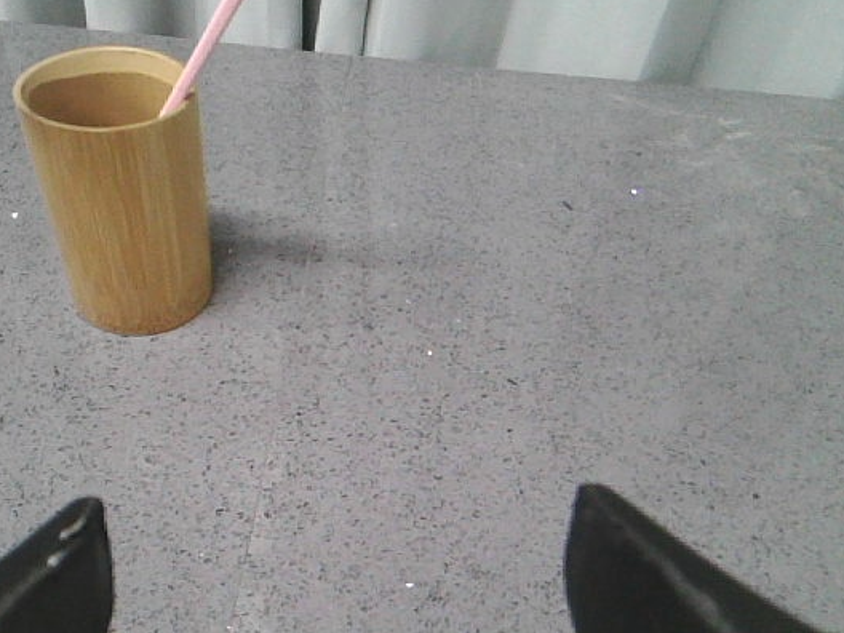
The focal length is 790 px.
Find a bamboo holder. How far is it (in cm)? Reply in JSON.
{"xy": [120, 170], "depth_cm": 35.5}
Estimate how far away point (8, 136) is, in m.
0.564
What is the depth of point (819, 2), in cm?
63.6
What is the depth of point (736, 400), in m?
0.424
